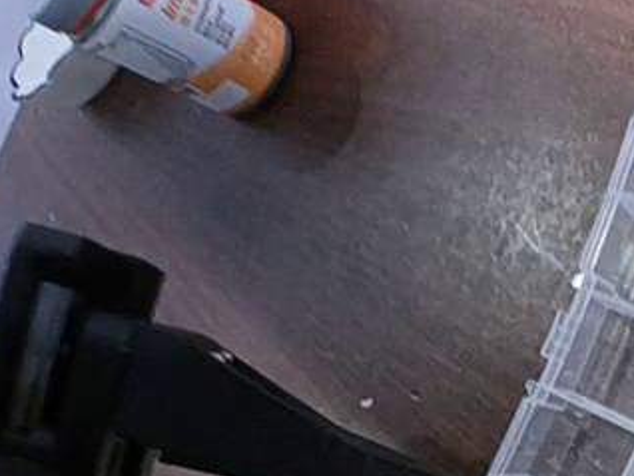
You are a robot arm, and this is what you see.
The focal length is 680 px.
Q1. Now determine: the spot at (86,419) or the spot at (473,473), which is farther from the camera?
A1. It would be the spot at (473,473).

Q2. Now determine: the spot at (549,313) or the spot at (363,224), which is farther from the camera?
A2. It would be the spot at (363,224).

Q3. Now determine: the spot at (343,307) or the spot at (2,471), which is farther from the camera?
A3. It would be the spot at (343,307).

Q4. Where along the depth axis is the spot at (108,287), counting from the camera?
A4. Looks like 13.1 cm.

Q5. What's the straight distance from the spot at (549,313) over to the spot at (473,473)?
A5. It's about 4.9 cm.

